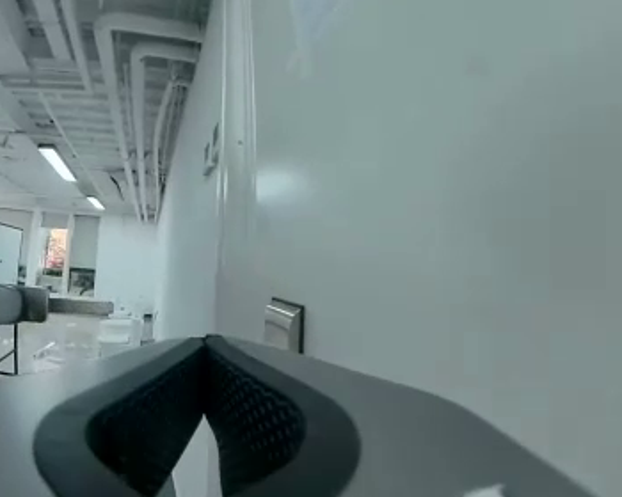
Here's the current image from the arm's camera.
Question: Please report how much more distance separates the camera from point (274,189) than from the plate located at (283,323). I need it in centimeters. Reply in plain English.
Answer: Relative to the camera, point (274,189) is deeper than the plate located at (283,323) by 4.8cm.

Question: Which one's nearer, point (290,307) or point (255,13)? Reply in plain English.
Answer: Between point (290,307) and point (255,13), the one that comes first in depth is point (290,307).

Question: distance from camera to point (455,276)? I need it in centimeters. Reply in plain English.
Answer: Looking through the camera, point (455,276) is about 15.4cm away.

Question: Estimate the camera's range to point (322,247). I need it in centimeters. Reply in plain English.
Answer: The depth of point (322,247) is 26.1cm.

